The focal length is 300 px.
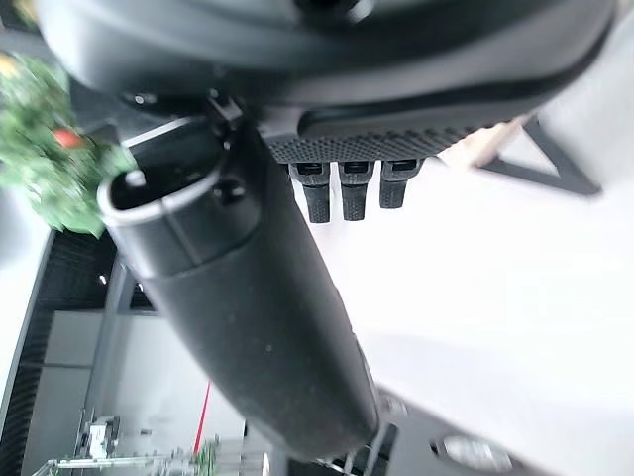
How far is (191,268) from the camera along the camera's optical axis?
5.5cm

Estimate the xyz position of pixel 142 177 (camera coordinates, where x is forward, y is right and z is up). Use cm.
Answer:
(5.5, -3.2, 1.3)

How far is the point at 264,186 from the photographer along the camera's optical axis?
0.06 m

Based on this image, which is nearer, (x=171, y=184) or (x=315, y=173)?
(x=171, y=184)

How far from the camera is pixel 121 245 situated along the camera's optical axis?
0.05 metres

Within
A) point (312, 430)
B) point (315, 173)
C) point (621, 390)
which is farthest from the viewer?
point (621, 390)

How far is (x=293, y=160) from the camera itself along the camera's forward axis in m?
0.11

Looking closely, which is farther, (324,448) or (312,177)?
(312,177)

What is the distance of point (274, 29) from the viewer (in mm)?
45

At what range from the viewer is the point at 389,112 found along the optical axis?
61 mm

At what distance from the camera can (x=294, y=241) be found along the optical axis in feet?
0.23

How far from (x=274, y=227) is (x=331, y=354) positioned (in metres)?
0.04

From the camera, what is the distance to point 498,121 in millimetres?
64

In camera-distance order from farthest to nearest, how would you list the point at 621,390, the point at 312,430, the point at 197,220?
the point at 621,390 → the point at 312,430 → the point at 197,220

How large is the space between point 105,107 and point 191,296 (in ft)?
0.12

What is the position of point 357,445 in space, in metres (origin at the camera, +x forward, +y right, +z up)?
(0.096, 0.013, -0.064)

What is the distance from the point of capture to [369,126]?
68mm

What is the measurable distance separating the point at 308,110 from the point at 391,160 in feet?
0.20

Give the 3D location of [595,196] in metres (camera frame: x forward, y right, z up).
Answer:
(0.639, 0.605, 0.107)

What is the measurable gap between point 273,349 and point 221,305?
0.02 m

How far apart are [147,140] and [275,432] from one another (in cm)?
7.9
